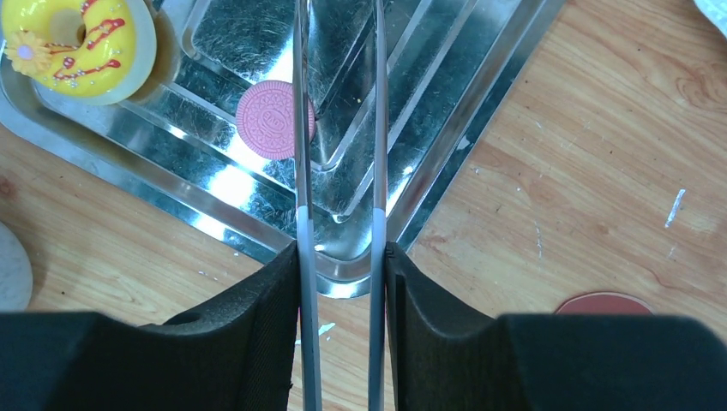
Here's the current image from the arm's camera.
If the robot was trying to centre the shiny steel tray at (158, 143), did its aim overshoot to the right?
=> yes
After the red disc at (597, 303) and the pink biscuit trade places, the pink biscuit ends up on which side of where it started in the image, right or left?
=> right
Tracing a straight line with your finger from the pink biscuit toward the red disc, do you move left or right?
=> right
Which is safer from a crop that removes the top part of the photo, the red disc or the pink biscuit?
=> the red disc
Which has less clearance from the photo's top edge, the pink biscuit or the red disc?
=> the pink biscuit
